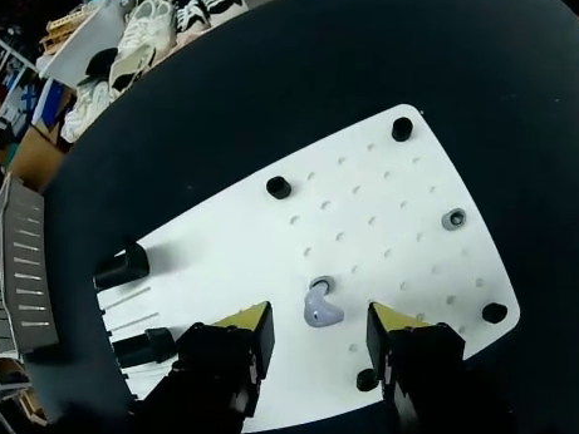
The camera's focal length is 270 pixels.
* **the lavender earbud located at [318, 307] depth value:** 0.113 metres
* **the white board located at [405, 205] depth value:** 0.138 metres
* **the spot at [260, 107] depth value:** 0.184 metres
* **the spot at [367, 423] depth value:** 0.125 metres
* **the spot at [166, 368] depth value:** 0.161 metres
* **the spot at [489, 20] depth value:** 0.145 metres
